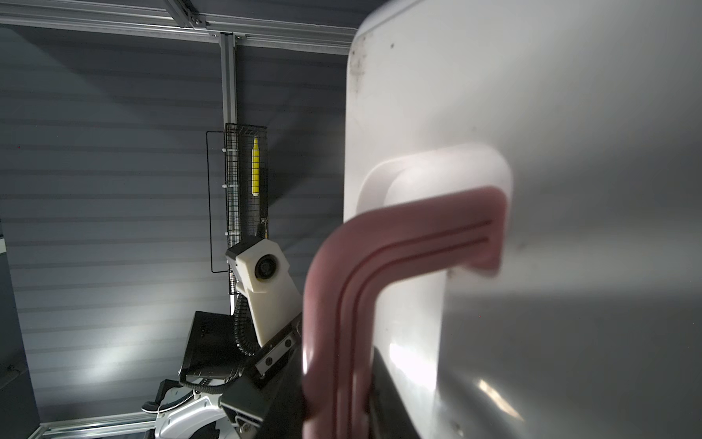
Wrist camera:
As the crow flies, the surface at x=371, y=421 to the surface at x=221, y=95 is 78 cm.
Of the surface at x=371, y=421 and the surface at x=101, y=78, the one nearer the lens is the surface at x=371, y=421.
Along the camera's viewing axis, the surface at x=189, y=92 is 65 cm out.
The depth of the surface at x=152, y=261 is 70 cm.
